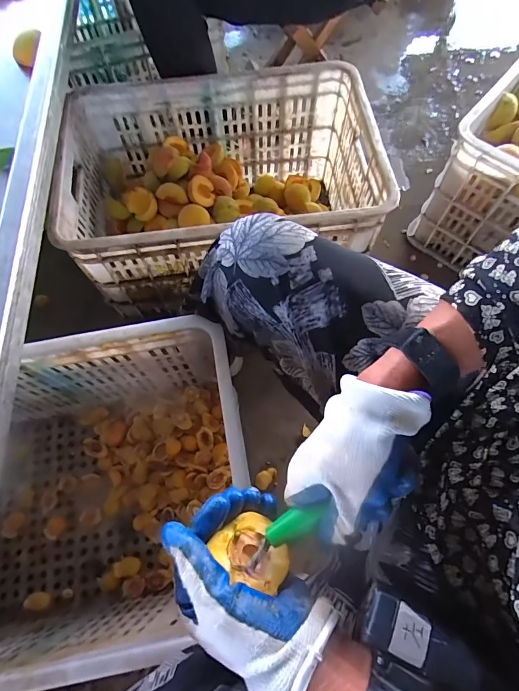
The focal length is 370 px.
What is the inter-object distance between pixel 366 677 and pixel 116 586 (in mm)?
504

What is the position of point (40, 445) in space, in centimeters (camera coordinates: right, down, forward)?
(-41.2, 18.8, 69.7)

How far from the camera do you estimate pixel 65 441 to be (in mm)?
697

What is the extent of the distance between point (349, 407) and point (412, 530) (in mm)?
175

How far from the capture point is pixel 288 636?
232 millimetres

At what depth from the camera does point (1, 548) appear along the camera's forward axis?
0.632 m

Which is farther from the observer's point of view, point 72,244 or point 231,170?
point 231,170

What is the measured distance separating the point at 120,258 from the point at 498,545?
1.912ft

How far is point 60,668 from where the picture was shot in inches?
13.74

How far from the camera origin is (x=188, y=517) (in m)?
0.596

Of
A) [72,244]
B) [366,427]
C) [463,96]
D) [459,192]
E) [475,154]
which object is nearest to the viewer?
[366,427]

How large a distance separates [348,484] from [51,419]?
656 mm

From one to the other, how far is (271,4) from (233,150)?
0.868 ft

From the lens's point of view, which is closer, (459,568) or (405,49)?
(459,568)

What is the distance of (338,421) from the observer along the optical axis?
25.3 centimetres

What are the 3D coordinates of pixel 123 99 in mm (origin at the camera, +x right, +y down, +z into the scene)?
(-250, -453, 681)

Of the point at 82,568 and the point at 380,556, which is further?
the point at 82,568

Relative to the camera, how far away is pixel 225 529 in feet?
0.925

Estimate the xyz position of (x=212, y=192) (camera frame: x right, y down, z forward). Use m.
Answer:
(-0.092, -0.301, 0.728)

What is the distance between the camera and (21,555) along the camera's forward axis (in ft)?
2.055

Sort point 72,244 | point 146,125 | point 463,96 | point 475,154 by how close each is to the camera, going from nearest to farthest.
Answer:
1. point 72,244
2. point 475,154
3. point 146,125
4. point 463,96

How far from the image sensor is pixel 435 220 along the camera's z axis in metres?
0.751

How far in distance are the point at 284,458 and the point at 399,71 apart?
1.149 metres
